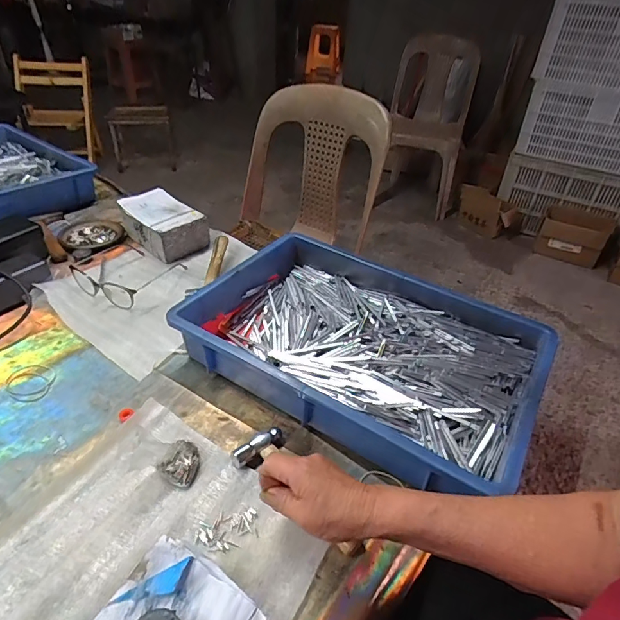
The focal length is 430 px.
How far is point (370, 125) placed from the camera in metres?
0.940

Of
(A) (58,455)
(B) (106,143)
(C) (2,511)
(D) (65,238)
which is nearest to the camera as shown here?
(C) (2,511)

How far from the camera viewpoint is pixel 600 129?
1444mm

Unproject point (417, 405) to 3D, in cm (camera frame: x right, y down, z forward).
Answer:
(12.0, 10.7, 48.0)

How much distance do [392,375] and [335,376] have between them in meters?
0.069

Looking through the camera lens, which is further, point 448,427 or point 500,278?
point 500,278

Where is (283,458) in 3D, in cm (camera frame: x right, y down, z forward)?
(-2.3, 13.0, 37.6)

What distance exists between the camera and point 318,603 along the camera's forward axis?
37.0 cm

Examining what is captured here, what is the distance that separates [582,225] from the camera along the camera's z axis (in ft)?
5.276

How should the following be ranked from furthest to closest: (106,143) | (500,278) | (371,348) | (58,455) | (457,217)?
(106,143) > (457,217) > (500,278) > (371,348) > (58,455)

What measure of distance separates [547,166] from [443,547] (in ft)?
5.452

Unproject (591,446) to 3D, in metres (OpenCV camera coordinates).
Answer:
(0.710, 0.344, 1.082)

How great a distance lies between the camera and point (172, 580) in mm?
331

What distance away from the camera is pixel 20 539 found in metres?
0.379

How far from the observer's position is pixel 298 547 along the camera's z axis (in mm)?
403

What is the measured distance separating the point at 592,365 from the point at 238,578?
4.165 feet

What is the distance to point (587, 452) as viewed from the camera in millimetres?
1067

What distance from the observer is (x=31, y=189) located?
77.9cm

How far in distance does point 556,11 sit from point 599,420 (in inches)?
47.59

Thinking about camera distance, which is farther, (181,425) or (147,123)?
(147,123)

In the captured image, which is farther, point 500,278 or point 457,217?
point 457,217

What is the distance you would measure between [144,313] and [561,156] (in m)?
1.606

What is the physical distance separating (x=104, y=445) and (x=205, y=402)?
0.385 feet
